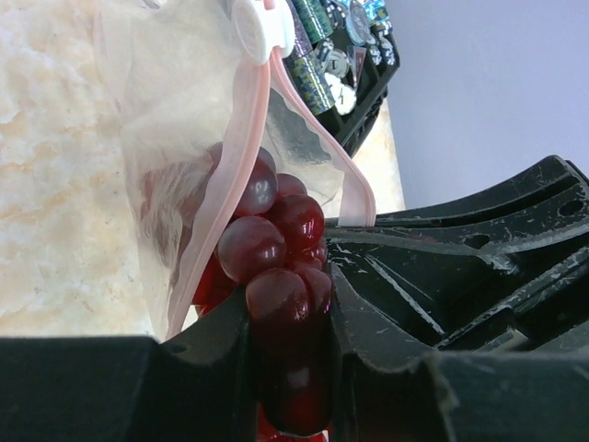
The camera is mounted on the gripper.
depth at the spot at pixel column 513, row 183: 17 centimetres.
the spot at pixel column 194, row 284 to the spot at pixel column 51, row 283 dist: 21 centimetres.
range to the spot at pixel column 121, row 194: 33 centimetres.
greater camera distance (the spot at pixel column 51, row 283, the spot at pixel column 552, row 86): The spot at pixel column 552, row 86.
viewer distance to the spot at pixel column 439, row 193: 81 centimetres.
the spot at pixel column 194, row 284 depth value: 13 centimetres.
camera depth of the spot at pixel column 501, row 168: 73 centimetres.
